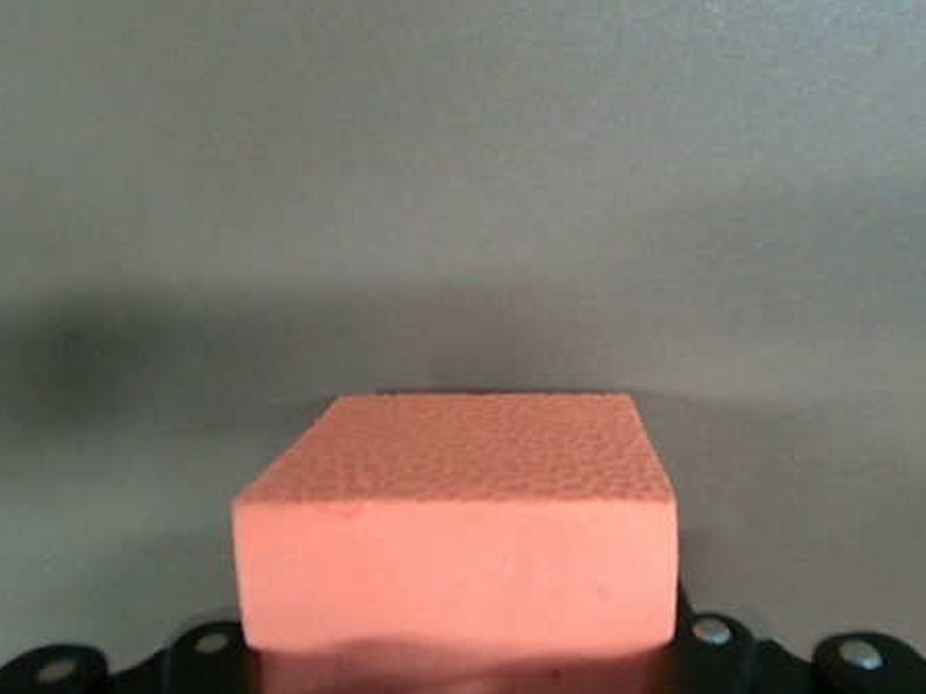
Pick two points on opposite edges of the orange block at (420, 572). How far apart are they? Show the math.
Physical size ≈ 6.0 cm
Edge pixels: (239, 572), (676, 572)
Size in the image = 676 − 239 = 437 px
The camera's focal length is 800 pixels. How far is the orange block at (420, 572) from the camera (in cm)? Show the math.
Depth = focal length × physical size / size in the image = 800 × 6.0 / 437 = 11.0 cm
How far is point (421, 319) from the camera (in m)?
0.170
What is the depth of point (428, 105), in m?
0.163
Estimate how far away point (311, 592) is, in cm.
10.8
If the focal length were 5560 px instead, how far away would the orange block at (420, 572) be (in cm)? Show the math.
Depth = focal length × physical size / size in the image = 5560 × 6.0 / 437 = 76.3 cm
